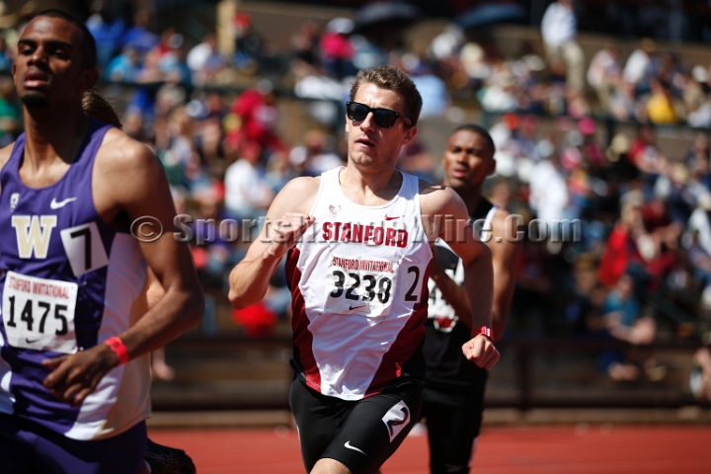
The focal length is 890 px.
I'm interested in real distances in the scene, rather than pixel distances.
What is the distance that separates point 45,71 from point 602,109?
1766 cm

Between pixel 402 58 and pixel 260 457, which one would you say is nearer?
pixel 260 457

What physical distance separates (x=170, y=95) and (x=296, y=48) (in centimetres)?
352

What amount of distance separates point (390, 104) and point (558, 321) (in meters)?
10.1

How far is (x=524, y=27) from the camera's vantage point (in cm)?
2167

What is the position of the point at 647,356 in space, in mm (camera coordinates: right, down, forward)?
(4161, 1711, 12680)

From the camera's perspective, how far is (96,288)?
3297 millimetres

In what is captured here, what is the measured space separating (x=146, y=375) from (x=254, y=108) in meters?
10.0

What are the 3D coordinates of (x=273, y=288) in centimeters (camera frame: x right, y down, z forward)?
(-110, 69, 1184)

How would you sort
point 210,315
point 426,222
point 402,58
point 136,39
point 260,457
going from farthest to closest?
point 402,58, point 136,39, point 210,315, point 260,457, point 426,222

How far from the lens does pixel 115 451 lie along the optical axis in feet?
10.9

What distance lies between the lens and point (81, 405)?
325 centimetres

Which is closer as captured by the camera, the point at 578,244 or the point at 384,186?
the point at 384,186

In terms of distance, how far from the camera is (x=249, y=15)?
718 inches

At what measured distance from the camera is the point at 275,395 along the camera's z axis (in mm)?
11180

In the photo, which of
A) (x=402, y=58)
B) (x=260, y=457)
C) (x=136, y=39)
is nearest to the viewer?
(x=260, y=457)

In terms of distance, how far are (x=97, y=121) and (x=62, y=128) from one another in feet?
0.53

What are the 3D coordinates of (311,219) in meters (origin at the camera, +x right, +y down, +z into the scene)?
(-0.21, -0.08, 4.16)

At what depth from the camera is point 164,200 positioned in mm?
3291

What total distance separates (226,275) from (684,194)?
30.3ft

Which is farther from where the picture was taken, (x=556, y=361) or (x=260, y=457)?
(x=556, y=361)

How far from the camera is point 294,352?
445 centimetres

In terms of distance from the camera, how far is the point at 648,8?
23.5 metres
